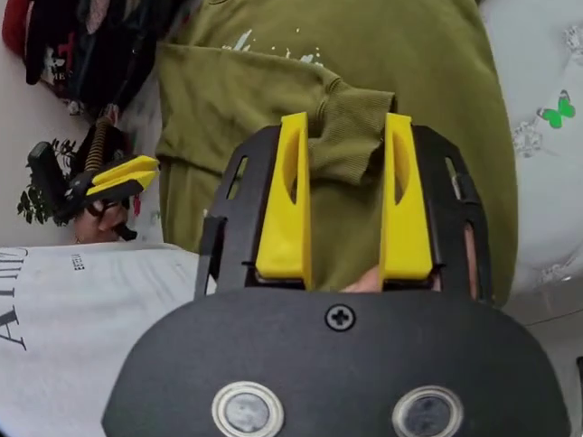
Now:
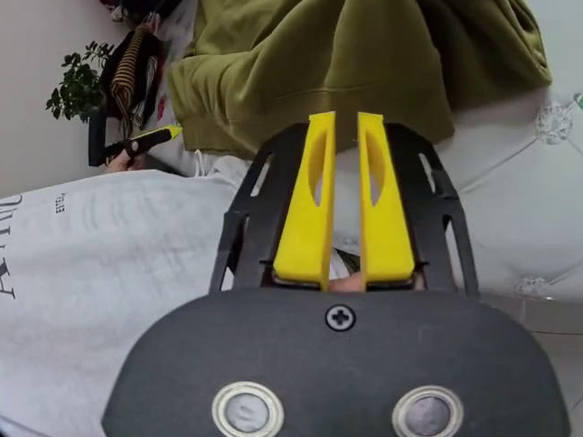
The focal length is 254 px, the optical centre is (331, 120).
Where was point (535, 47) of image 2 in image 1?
[496, 84]
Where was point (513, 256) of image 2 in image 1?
[526, 257]
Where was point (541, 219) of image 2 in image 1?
[539, 219]
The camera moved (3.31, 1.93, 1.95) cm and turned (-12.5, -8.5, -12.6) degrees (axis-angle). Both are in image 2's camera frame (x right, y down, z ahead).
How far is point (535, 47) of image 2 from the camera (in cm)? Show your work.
Match in image 1: (496, 84)
Lens distortion: too large to triangulate
Depth ≈ 15.8 cm
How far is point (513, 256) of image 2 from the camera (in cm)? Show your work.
Match in image 1: (526, 257)
Lens distortion: too large to triangulate
Depth ≈ 16.7 cm
